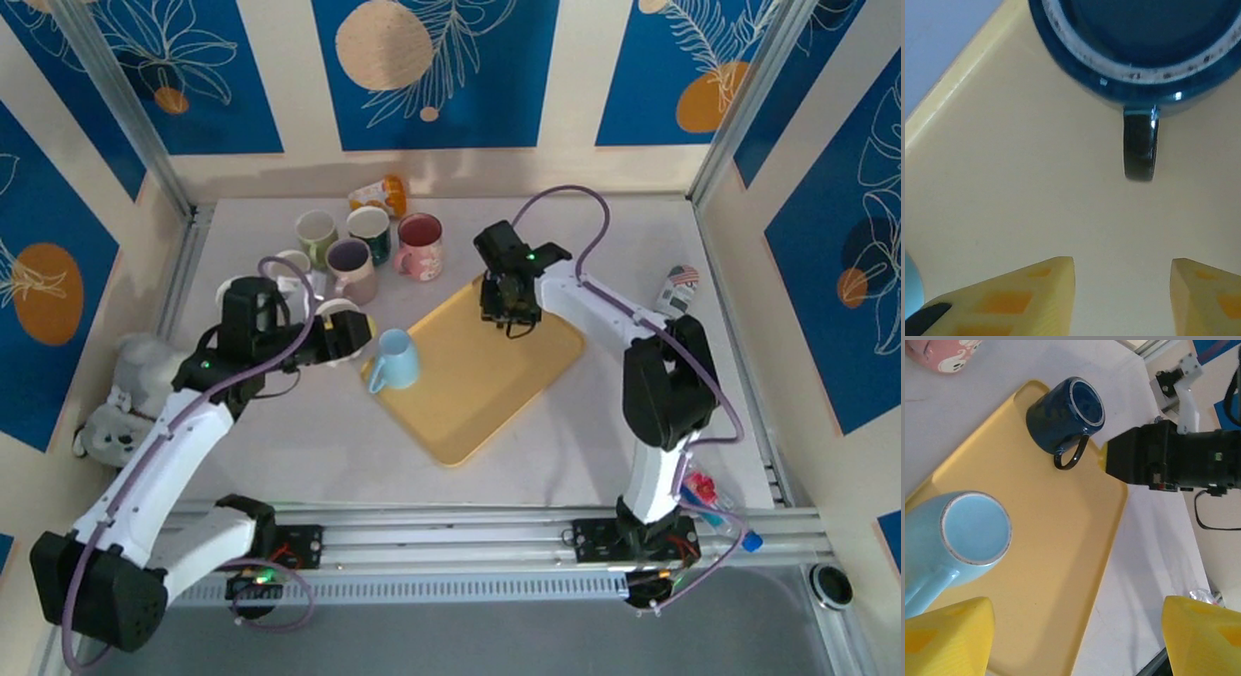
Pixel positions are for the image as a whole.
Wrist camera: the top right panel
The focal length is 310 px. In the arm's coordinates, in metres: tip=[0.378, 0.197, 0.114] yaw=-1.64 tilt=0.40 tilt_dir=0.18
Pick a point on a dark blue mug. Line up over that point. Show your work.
Dark blue mug: at (1152, 14)
Going straight down, the gripper lands at: (1137, 204)
Error right in the picture ≈ 0.008 m
Error up in the picture ≈ 0.082 m
Picture right, in the arm's axes = (cos(yaw), sin(yaw)) = (cos(-1.64), sin(-1.64)) = (-0.069, -0.998)
Picture up, in the arm's axes = (-sin(yaw), cos(yaw)) = (0.998, -0.069)
Move = error right · picture right + error up · picture up = 0.008 · (-0.069, -0.998) + 0.082 · (0.998, -0.069) = (0.081, -0.014) m
Target = tip + move = (0.378, 0.197) + (0.081, -0.014) = (0.459, 0.183) m
Distance to move = √(0.081² + (-0.014)²) = 0.082 m
Lined up before moving (within 0.02 m)? 0.082 ≥ 0.02, so no
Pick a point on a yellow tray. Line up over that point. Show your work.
Yellow tray: at (1025, 170)
Going straight down, the gripper lands at: (1137, 204)
Error right in the picture ≈ -0.072 m
Error up in the picture ≈ 0.020 m
Picture right, in the arm's axes = (cos(yaw), sin(yaw)) = (cos(-1.64), sin(-1.64)) = (-0.069, -0.998)
Picture up, in the arm's axes = (-sin(yaw), cos(yaw)) = (0.998, -0.069)
Move = error right · picture right + error up · picture up = -0.072 · (-0.069, -0.998) + 0.020 · (0.998, -0.069) = (0.025, 0.070) m
Target = tip + move = (0.378, 0.197) + (0.025, 0.070) = (0.403, 0.267) m
Distance to move = √(0.025² + 0.070²) = 0.074 m
Lined up before moving (within 0.02 m)? 0.074 ≥ 0.02, so no
